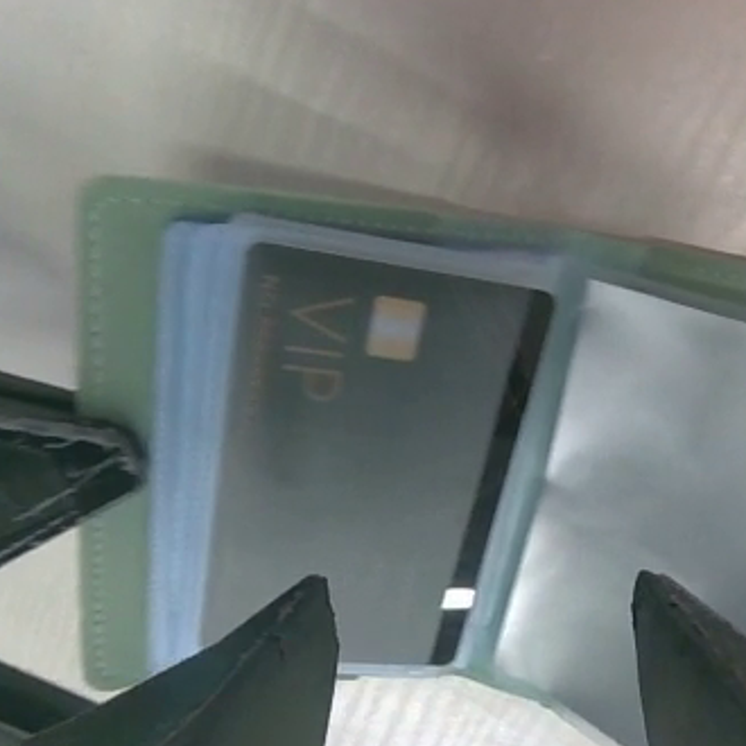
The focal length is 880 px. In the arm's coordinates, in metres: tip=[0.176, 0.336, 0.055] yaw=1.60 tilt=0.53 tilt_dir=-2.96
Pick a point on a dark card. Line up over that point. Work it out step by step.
Dark card: at (383, 376)
Spot straight below the gripper: (500, 521)
Gap right in the image ≈ -0.019 m
Gap up in the image ≈ 0.033 m
Image right, in the arm's axes = (cos(yaw), sin(yaw)) = (cos(1.60), sin(1.60)) = (-0.029, 1.000)
Image up, in the arm's axes = (-sin(yaw), cos(yaw)) = (-1.000, -0.029)
Move = gap right × image right + gap up × image up = -0.019 × (-0.029, 1.000) + 0.033 × (-1.000, -0.029) = (-0.032, -0.020) m
Goal = tip + move = (0.176, 0.336) + (-0.032, -0.020) = (0.144, 0.316) m
Distance to move = √((-0.032)² + (-0.020)²) = 0.038 m
Lined up already (within 0.02 m)? 0.038 ≥ 0.02, so no
